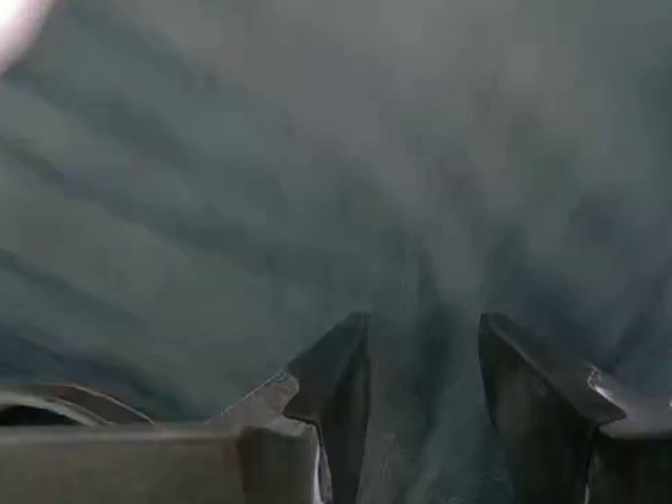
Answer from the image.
[request] From where this photo was taken, how far away is the surface at <353, 338>?
(A) 6 inches
(B) 2 inches
(C) 1 inch
(D) 4 inches
[reply] (D)
[request] distance camera the surface at <340, 438>
Round it.
[reply] 3 inches.
[request] I'm wondering how far the surface at <340, 438> is from the surface at <472, 366>.
(A) 1 inch
(B) 3 inches
[reply] (B)
